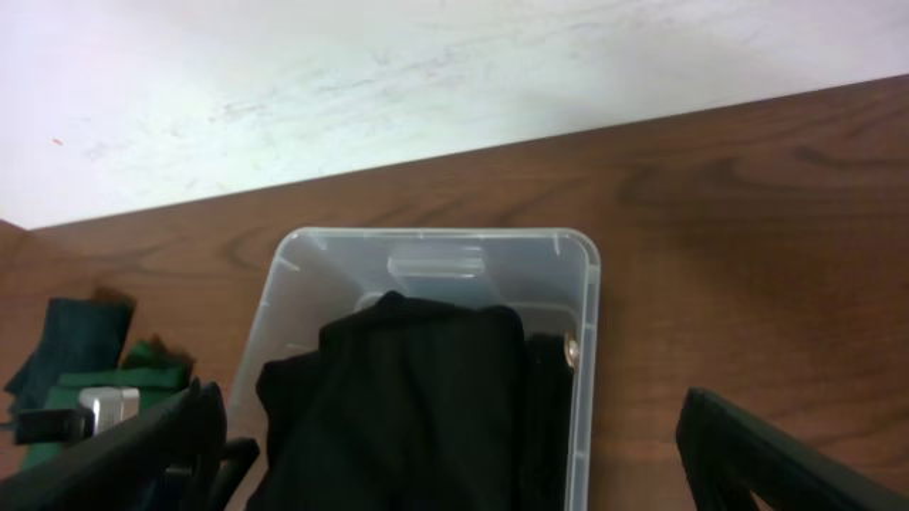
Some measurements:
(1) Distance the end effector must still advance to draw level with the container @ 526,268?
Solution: 28.6 cm
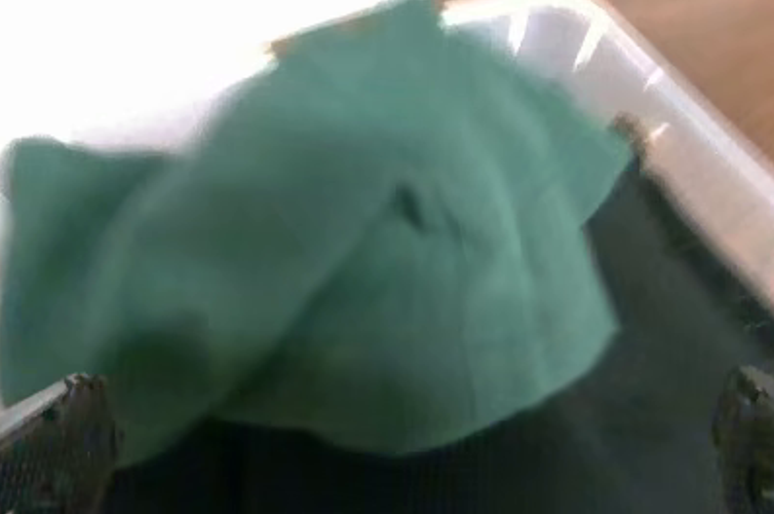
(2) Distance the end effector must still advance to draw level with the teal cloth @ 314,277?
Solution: 6.9 cm
